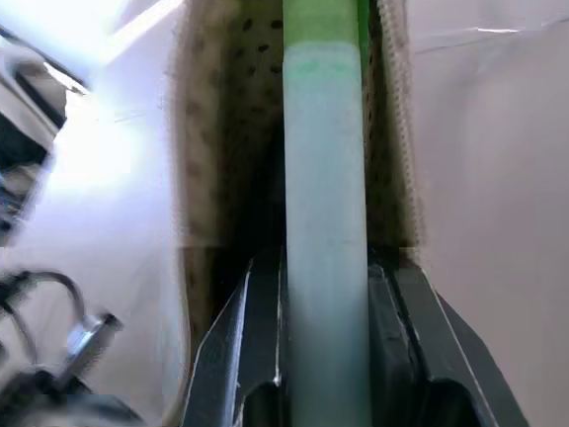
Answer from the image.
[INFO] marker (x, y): x=326, y=230
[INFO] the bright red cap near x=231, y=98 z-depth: Not in frame.
